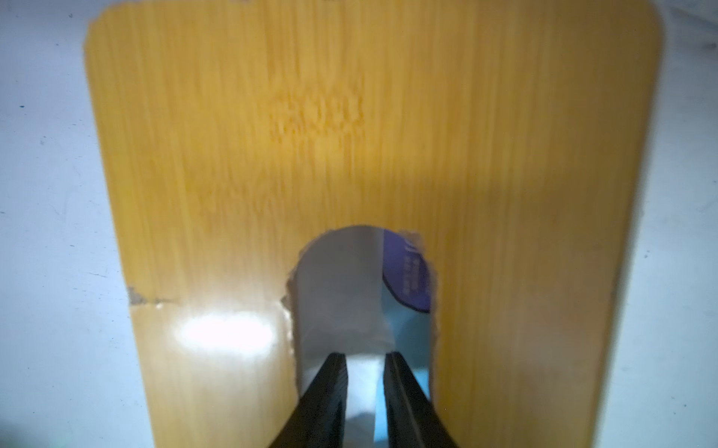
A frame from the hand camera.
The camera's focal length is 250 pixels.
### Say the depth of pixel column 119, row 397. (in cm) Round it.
22 cm

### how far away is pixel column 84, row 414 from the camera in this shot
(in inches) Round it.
9 in

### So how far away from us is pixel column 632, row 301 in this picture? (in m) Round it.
0.15 m

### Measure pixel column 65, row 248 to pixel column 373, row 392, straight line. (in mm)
254 mm

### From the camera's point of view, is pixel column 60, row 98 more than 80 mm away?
yes

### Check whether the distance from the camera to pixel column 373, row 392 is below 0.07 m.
no

